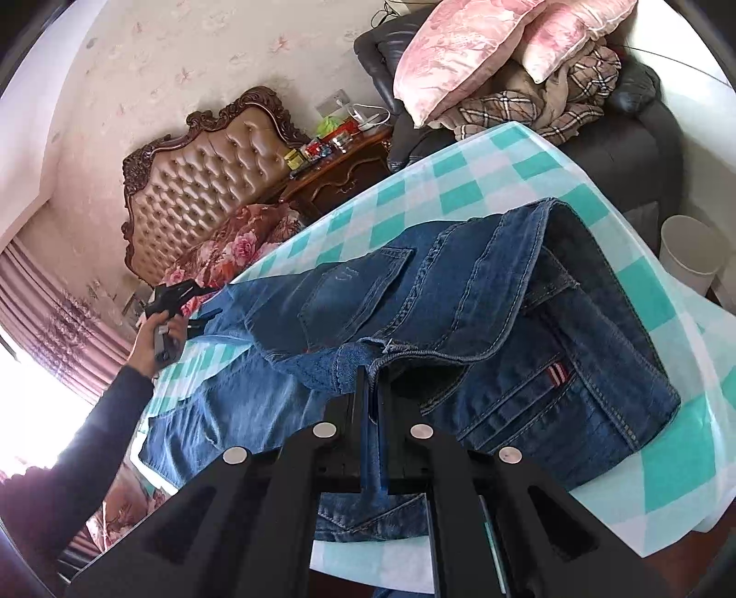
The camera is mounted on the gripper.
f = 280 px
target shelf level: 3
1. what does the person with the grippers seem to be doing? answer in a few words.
folding a pair of jeans
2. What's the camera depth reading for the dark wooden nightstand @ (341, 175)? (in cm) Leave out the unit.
111.0
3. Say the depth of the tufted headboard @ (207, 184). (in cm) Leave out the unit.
151.6
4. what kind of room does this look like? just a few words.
a bedroom
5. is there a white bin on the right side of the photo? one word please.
yes
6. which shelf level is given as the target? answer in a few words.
shelf level 3
